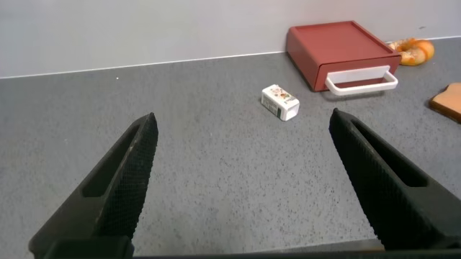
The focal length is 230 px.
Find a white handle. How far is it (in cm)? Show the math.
Location: (378, 72)
Endpoints: (326, 85), (394, 76)
Span in pixels = √((394 − 326)² + (85 − 76)²) = 69 px
Physical span ≈ 15.6 cm
Depth = focal length × physical span ÷ span in pixels = 230 × 15.6 ÷ 69 = 52.0 cm
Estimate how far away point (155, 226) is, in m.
0.354
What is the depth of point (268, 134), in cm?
48.0
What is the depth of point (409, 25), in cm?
69.1
